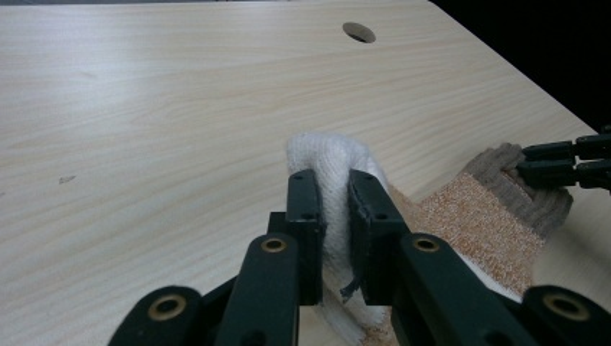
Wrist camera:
- lens-to-surface at (x=568, y=234) distance: 311 mm
- lens-to-surface at (x=368, y=55) distance: 399 mm
- lens-to-surface at (x=588, y=156) distance: 264 mm
